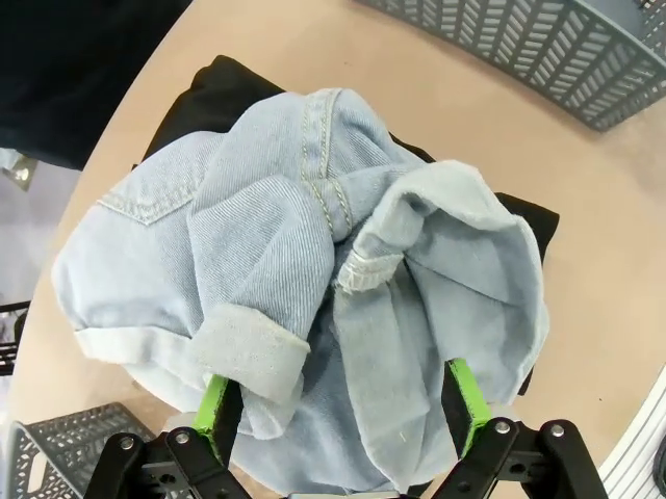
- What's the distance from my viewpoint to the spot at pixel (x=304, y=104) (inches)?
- roughly 6.9 inches
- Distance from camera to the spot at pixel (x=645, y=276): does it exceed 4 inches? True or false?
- true
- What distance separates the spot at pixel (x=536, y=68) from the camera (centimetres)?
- roughly 23.7 centimetres
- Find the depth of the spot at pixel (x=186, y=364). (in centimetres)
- roughly 19.6 centimetres
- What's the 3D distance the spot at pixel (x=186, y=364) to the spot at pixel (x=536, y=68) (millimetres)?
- roughly 319 millimetres
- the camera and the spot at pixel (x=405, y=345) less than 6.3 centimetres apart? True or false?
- false
